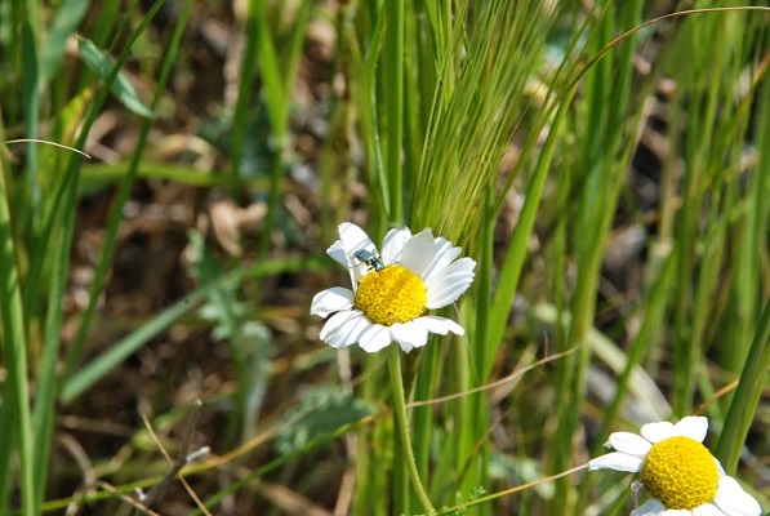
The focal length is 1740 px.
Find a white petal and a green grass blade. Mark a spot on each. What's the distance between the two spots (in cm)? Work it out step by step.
White petal: at (617, 462), depth ≈ 30.0 cm
Green grass blade: at (106, 72), depth ≈ 35.8 cm
Offset in the image plane ≈ 12.2 cm
Depth offset = 35.8 - 30.0 = 5.8 cm
Straight-line distance = √(offset in the image plane² + depth offset²) = √(12.2² + 5.8²) = 13.5 cm
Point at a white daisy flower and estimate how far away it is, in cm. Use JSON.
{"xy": [392, 289], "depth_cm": 30.1}
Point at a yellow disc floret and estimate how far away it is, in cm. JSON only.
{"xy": [680, 474], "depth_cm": 29.9}
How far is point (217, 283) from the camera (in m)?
0.472
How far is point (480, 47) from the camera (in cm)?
29.5
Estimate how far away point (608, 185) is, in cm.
39.5
